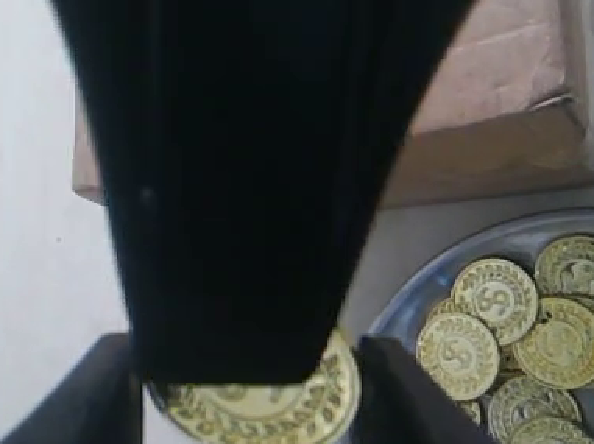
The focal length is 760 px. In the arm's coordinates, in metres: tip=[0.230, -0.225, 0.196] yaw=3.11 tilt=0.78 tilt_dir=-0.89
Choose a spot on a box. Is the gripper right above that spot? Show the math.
Box: at (513, 112)
Where the gripper would land: (260, 390)
Gap right in the image ~ 0.014 m
Gap up in the image ~ 0.072 m
Image right, in the arm's axes = (cos(yaw), sin(yaw)) = (cos(3.11), sin(3.11)) = (-1.000, 0.032)
Image up, in the arm's axes = (-sin(yaw), cos(yaw)) = (-0.032, -1.000)
Move = gap right * image right + gap up * image up = 0.014 * (-1.000, 0.032) + 0.072 * (-0.032, -1.000) = (-0.016, -0.072) m
Goal = tip + move = (0.230, -0.225) + (-0.016, -0.072) = (0.214, -0.297) m
Length of the move = sqrt((-0.016)**2 + (-0.072)**2) = 0.074 m
Lined up (within 0.02 m)? 0.074 >= 0.02, so no
